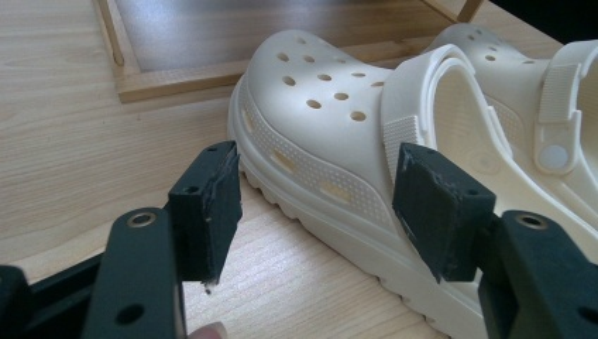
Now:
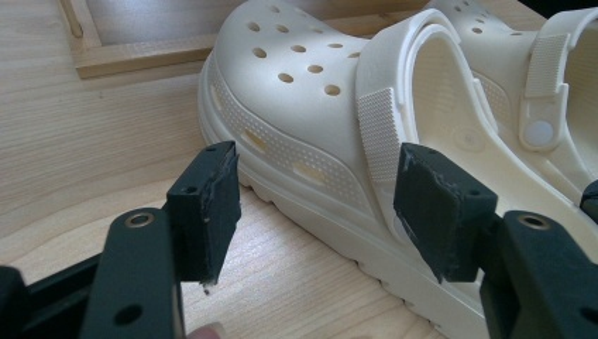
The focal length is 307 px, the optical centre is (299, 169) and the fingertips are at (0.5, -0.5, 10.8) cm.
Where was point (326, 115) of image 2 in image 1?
[352, 138]
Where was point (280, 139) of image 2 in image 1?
[309, 160]
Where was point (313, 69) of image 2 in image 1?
[339, 97]
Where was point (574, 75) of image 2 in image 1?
[587, 104]
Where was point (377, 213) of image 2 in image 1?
[398, 231]
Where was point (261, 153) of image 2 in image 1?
[289, 173]
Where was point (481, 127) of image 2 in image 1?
[495, 150]
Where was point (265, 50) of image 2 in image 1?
[294, 78]
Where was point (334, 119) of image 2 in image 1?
[361, 142]
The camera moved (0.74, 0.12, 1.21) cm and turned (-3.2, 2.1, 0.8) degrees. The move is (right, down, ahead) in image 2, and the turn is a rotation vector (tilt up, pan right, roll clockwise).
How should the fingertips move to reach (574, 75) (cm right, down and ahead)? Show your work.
Match in image 1: (587, 104)
Lens distortion: small
Without the rotation = (587, 104) rotated by (3.2, -2.1, -0.8) degrees = (569, 84)
Disparity in y = 84 - 75 = 9 px, too small to triangulate
Estimated depth ~ 20.1 cm
Right of the camera ~ 18.2 cm
Down from the camera ~ -6.2 cm
Offset = (right, down, depth) - fingertips = (18.2, -6.2, 20.1) - (0.5, -0.5, 10.8) = (17.7, -5.7, 9.3) cm
Between the fingers? no
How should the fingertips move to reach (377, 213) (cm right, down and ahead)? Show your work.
Match in image 1: (398, 231)
Lens distortion: small
Without the rotation = (398, 231) rotated by (3.2, -2.1, -0.8) degrees = (386, 211)
Disparity in x = 386 - 377 = 9 px, too small to triangulate
Estimated depth ~ 13.9 cm
Right of the camera = (x - centre x) * depth / focal length = (377 - 299) * 13.9 / 307 = 3.5 cm
Down from the camera = (y - centre y) * depth / focal length = (213 - 169) * 13.9 / 307 = 2.0 cm
Offset = (right, down, depth) - fingertips = (3.5, 2.0, 13.9) - (0.5, -0.5, 10.8) = (3.0, 2.5, 3.1) cm
Between the fingers? no
